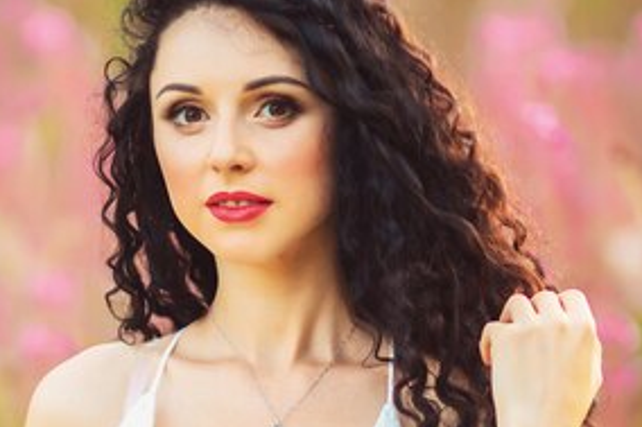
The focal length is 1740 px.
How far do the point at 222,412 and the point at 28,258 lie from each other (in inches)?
89.5

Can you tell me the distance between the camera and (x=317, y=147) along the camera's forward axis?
2.55 metres

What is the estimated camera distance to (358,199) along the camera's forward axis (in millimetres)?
2631

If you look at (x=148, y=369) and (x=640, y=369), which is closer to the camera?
(x=148, y=369)

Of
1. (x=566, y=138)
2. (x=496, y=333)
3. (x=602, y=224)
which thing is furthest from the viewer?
(x=602, y=224)

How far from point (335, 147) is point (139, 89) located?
1.18 feet

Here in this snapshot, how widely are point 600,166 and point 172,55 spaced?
2.65 m

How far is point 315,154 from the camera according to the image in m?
2.54

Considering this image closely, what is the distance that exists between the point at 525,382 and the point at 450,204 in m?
0.48

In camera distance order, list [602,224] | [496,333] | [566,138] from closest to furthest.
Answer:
[496,333], [566,138], [602,224]

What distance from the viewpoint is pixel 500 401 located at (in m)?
2.35

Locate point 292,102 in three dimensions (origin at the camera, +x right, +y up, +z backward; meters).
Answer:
(-0.04, 0.16, -2.54)

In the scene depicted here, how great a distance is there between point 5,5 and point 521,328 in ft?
14.8

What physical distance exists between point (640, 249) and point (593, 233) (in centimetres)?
15

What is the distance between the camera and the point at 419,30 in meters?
3.03

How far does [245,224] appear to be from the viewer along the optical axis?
250 centimetres

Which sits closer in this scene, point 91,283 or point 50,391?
point 50,391

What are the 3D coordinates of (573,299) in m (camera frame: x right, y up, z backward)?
(0.35, -0.12, -2.43)

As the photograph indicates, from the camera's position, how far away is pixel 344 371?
2.60 metres

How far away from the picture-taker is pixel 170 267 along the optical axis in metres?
2.80

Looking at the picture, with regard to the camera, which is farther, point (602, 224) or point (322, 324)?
point (602, 224)

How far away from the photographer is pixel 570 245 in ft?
15.4

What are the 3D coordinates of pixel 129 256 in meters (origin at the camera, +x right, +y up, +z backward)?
(-0.31, -0.07, -2.82)
